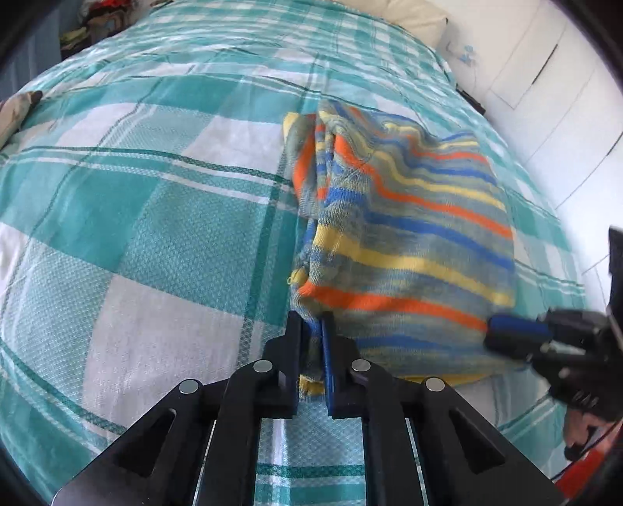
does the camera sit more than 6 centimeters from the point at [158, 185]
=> Yes.
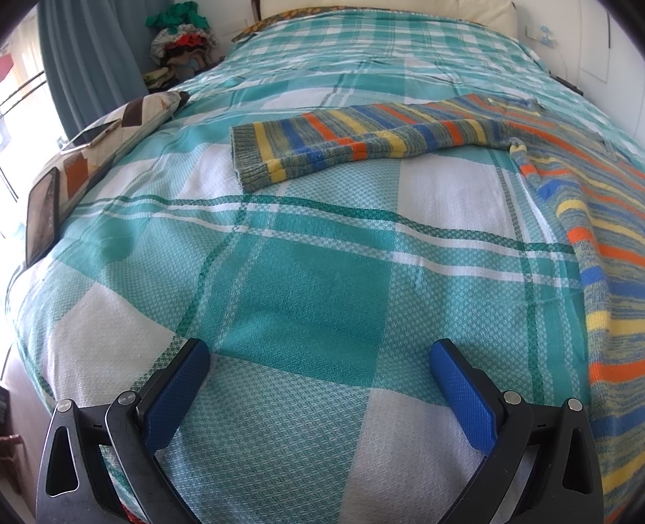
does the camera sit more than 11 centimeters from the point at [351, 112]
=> Yes.
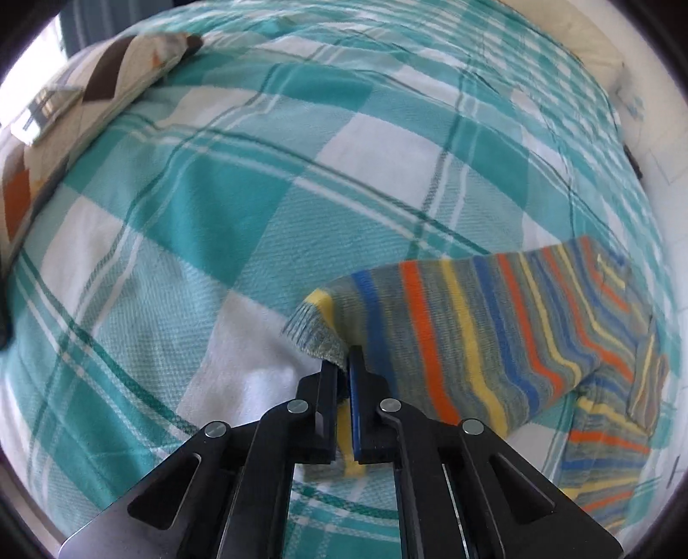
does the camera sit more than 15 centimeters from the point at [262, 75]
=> Yes.
